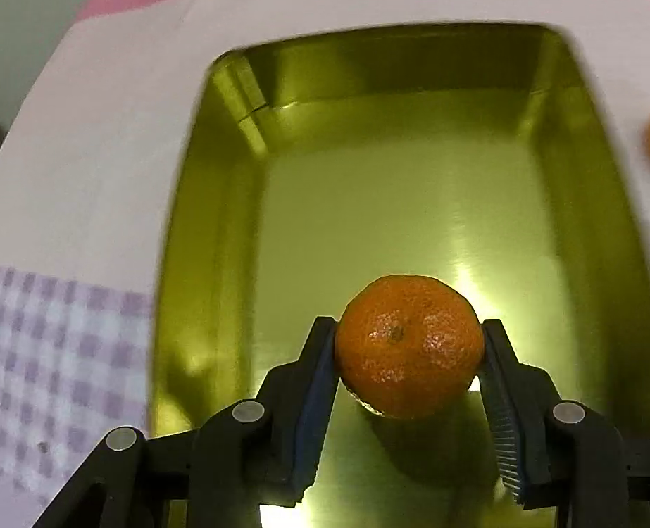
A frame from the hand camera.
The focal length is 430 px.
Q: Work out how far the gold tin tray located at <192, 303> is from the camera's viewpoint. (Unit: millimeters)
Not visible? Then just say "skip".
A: 162 millimeters from the camera.
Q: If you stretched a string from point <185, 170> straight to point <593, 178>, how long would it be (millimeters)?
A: Roughly 174 millimeters in a straight line.
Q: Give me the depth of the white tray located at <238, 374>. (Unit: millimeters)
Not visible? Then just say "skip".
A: skip
